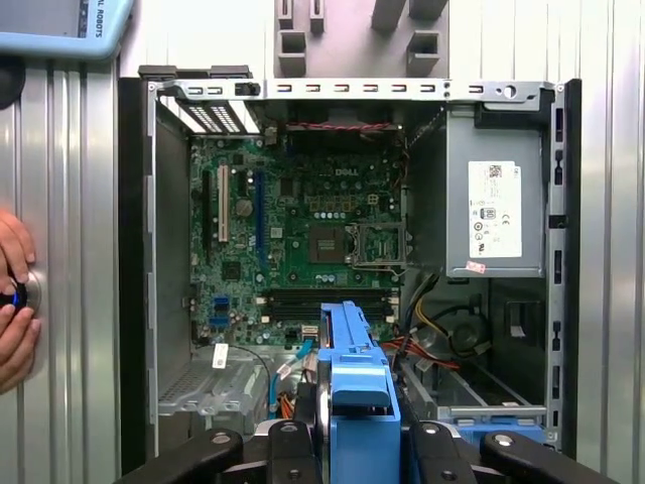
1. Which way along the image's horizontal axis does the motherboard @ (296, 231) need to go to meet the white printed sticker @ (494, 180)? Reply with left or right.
Right
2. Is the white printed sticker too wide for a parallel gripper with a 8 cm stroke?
No
